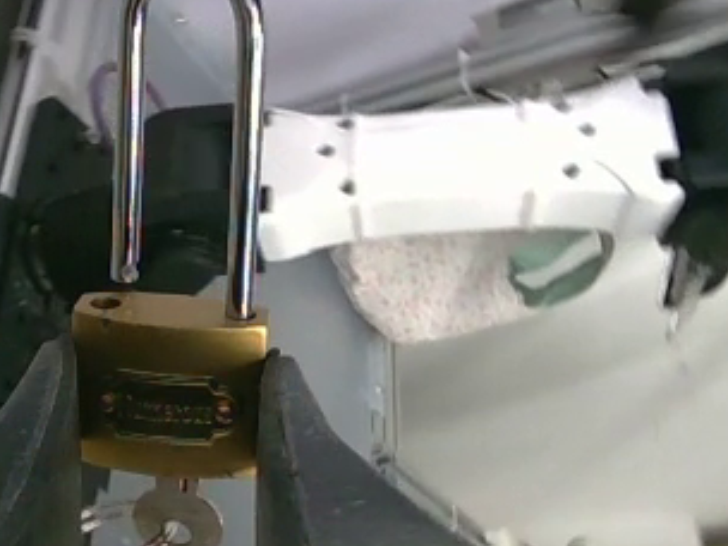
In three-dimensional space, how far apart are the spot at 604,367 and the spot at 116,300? 154 cm
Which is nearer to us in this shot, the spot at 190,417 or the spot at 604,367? The spot at 190,417
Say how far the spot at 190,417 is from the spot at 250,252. 3 cm
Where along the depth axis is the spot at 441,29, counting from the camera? 80 cm
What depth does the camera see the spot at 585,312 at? 146 cm
